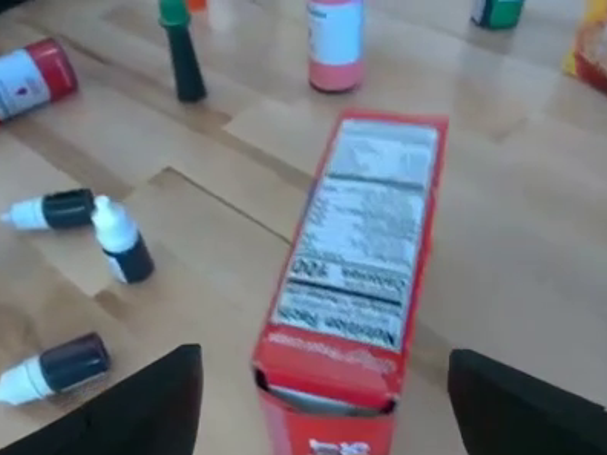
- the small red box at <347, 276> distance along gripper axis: 4 centimeters
